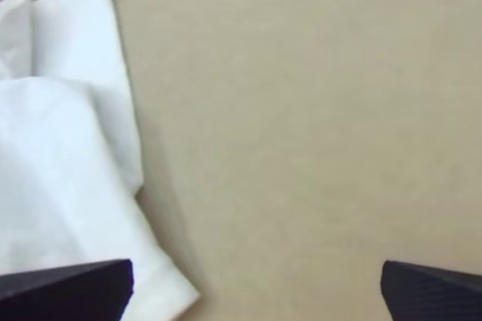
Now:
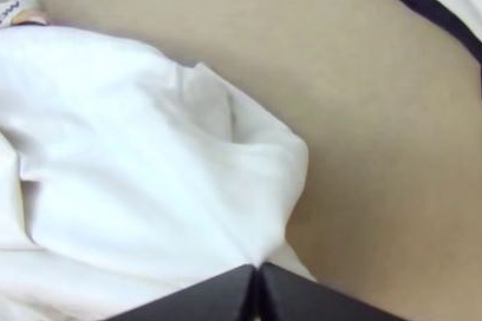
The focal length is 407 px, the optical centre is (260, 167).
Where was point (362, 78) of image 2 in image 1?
out of view
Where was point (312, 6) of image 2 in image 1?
out of view
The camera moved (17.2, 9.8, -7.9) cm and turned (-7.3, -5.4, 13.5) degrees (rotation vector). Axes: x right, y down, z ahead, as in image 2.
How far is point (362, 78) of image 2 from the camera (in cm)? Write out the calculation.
Same point in image 1: out of view, so can't triangulate
Depth ≈ 27.5 cm
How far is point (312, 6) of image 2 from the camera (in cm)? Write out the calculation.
Same point in image 1: out of view, so can't triangulate
Depth ≈ 29.2 cm
